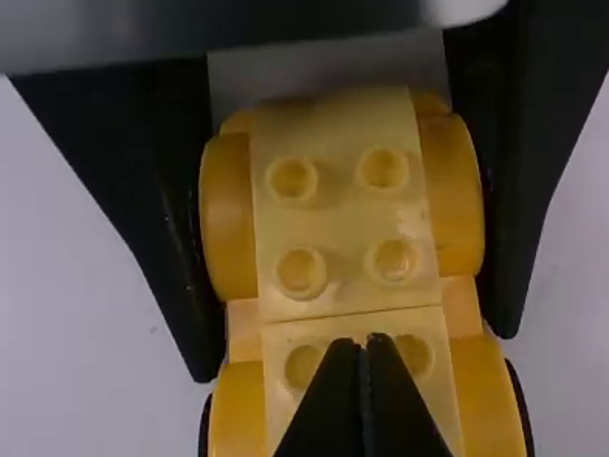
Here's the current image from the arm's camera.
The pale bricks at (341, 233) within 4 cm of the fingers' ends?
Yes.
